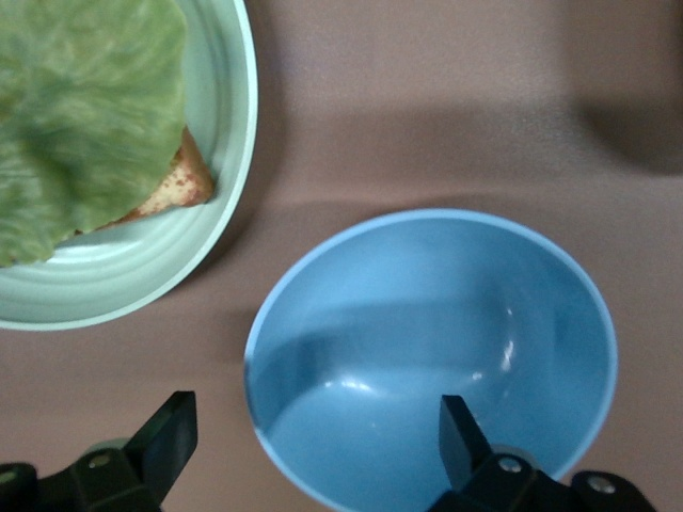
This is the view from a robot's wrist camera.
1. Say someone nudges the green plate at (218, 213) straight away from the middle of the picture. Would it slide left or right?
left
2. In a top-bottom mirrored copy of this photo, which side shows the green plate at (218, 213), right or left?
left
